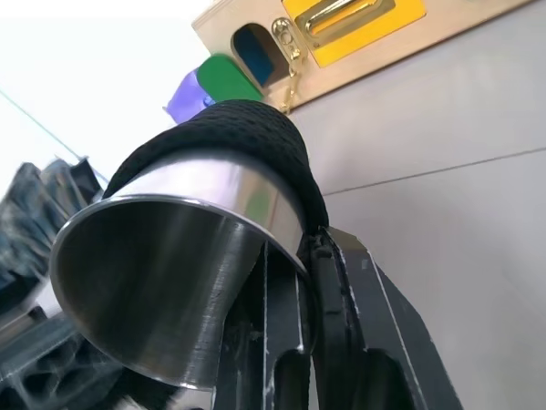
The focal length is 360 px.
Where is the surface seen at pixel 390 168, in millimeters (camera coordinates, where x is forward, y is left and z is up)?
(240, -78, 24)

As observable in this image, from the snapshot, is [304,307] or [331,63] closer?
[304,307]

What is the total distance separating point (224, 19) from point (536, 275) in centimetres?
31.2

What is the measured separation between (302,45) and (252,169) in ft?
0.918

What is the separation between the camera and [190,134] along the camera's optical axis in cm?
8.7

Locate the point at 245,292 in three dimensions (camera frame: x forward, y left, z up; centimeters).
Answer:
(6.8, 0.5, -1.7)

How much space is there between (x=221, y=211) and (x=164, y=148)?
0.031 m

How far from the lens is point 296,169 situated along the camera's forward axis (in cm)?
9.3

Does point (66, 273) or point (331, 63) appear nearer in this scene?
point (66, 273)

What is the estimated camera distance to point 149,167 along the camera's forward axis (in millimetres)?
84

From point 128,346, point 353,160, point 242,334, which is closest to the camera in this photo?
point 242,334

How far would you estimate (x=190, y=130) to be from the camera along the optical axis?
0.286ft

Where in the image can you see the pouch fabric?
(240, 133)

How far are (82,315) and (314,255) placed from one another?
54 mm

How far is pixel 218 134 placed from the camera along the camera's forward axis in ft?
0.281

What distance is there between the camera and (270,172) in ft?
0.291

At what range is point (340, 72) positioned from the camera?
337 mm

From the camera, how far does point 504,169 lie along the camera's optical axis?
187mm

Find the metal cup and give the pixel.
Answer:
[178,247]
